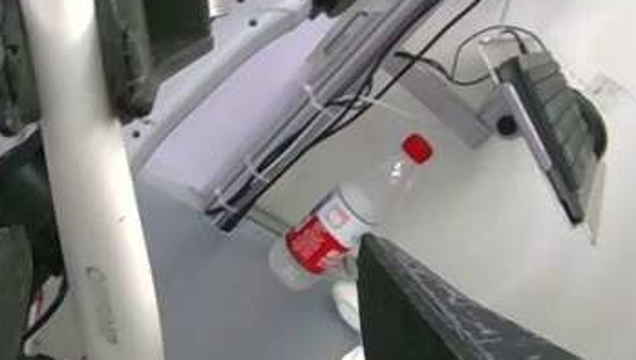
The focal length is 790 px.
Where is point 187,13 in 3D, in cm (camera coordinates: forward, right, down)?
(17.4, -3.0, -3.7)

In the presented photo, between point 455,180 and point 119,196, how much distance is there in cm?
107.5

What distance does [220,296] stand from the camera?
809mm

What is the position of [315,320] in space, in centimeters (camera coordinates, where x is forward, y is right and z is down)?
(90.3, -0.6, 15.8)

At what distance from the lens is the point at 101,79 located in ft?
0.355

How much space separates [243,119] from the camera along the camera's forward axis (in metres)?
0.882

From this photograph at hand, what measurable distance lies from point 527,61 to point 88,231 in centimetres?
64.9

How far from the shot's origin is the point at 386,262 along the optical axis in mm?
127

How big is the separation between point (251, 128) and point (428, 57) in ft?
0.684

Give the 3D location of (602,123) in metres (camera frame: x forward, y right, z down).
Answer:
(0.999, 0.340, -0.069)

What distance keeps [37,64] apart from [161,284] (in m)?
0.665

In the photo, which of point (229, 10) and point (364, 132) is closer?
point (229, 10)

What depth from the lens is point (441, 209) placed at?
47.38 inches

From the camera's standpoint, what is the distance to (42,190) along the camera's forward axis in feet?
1.661

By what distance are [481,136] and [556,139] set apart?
0.235 meters

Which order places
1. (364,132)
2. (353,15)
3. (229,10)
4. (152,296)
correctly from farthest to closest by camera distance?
(364,132) > (353,15) > (229,10) > (152,296)

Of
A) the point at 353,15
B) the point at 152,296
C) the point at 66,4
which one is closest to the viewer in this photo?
the point at 66,4

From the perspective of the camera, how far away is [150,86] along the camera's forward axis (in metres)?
0.109

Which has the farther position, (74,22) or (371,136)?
(371,136)

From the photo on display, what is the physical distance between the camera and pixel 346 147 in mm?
913

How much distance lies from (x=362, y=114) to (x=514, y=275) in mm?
605

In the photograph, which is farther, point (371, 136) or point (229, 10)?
point (371, 136)

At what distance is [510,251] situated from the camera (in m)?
1.315
